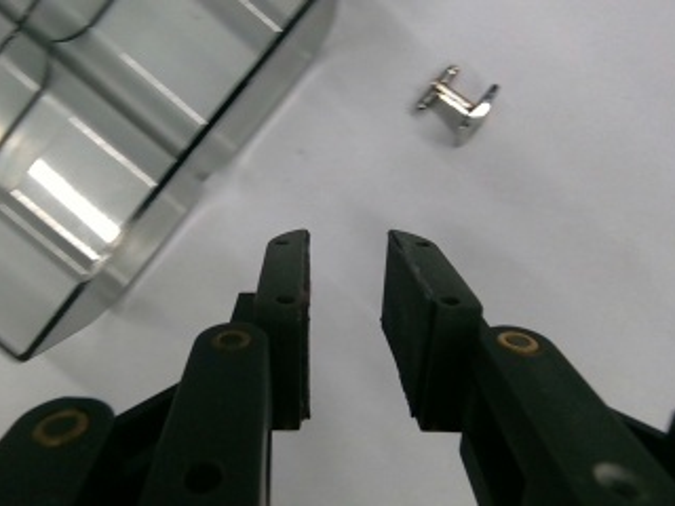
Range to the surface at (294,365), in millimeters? ~73 mm
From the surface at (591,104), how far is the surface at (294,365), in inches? ~5.4 in
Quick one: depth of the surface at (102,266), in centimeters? ~10.6 cm
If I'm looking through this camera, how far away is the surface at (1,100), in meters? ~0.139 m
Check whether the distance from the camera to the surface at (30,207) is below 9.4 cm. No
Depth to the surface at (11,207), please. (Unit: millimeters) ~143 mm
